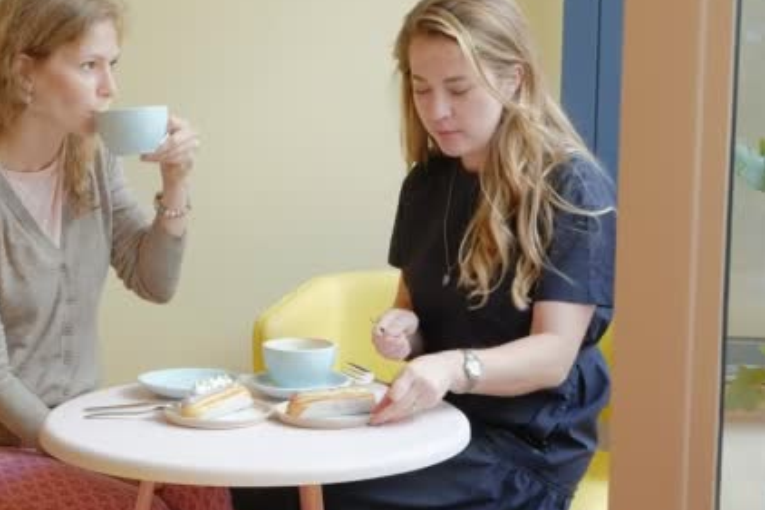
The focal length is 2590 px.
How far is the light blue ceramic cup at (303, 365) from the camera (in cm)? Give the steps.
Opposite edges: (263, 362), (335, 362)
True span ≈ 10.6 cm
Span in the image = 335 - 263 = 72 px
Depth = focal length · true span / span in the image = 2590 · 10.6 / 72 = 381.3 cm
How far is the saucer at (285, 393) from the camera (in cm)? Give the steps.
Opposite edges: (244, 384), (352, 381)
True span ≈ 16.1 cm
Span in the image = √((352 - 244)² + (384 - 381)²) = 108 px
Depth = focal length · true span / span in the image = 2590 · 16.1 / 108 = 386.1 cm
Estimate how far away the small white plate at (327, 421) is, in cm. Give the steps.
Opposite edges: (273, 412), (367, 425)
True span ≈ 13.5 cm
Span in the image = √((367 - 273)² + (425 - 412)²) = 95 px
Depth = focal length · true span / span in the image = 2590 · 13.5 / 95 = 368.1 cm
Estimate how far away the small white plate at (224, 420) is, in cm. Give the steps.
Opposite edges: (163, 417), (272, 412)
True span ≈ 15.5 cm
Span in the image = √((272 - 163)² + (417 - 412)²) = 109 px
Depth = focal length · true span / span in the image = 2590 · 15.5 / 109 = 368.3 cm
